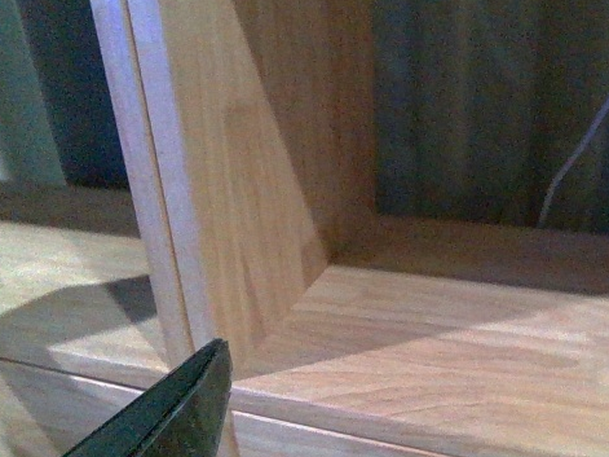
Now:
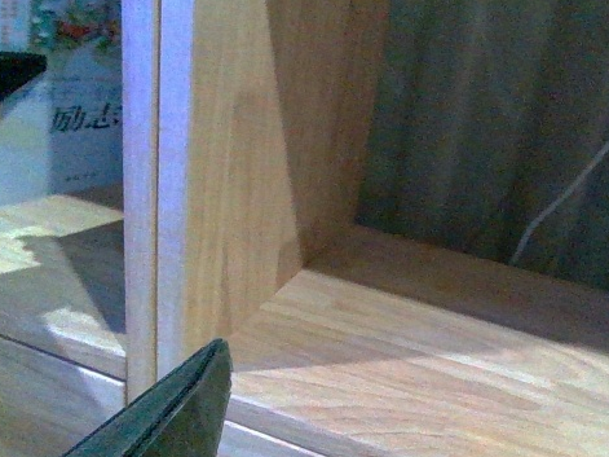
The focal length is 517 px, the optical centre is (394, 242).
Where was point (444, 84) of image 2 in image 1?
[442, 58]
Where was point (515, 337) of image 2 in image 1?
[548, 297]
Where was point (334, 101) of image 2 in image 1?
[330, 96]
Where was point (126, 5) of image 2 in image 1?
[102, 43]
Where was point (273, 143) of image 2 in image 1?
[273, 147]
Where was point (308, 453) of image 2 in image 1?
[353, 439]
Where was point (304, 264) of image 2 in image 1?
[330, 260]
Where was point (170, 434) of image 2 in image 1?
on the gripper
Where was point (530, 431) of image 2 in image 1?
[570, 388]
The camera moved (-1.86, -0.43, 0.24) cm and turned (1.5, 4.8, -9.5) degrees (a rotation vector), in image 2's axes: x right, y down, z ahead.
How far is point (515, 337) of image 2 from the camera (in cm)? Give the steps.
Same point in image 1: (548, 297)
Lens distortion: small
With the camera's turn undone = (548, 297) rotated by (-1.5, -4.8, 9.5) degrees = (491, 330)
Parallax in x = 491 - 515 = -24 px
Pixels from centre = 491 - 394 = 97 px
Depth = (focal length × move right - pixels from centre × move ahead) / parallax = (517 × (-1.86) - 97 × 0.24) / (-24) = (-961.62 - 23.28) / (-24) = -984.9 / (-24) = 41.0 cm
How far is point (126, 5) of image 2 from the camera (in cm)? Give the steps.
Same point in image 1: (102, 43)
Lens distortion: small
With the camera's turn undone = (102, 43) rotated by (-1.5, -4.8, 9.5) degrees = (84, -2)
Parallax in x = 84 - 126 = -42 px
Pixels from centre = 84 - 394 = -310 px
Depth = (focal length × move right - pixels from centre × move ahead) / parallax = (517 × (-1.86) - (-310) × 0.24) / (-42) = (-961.62 - (-74.4)) / (-42) = -887.22 / (-42) = 21.1 cm
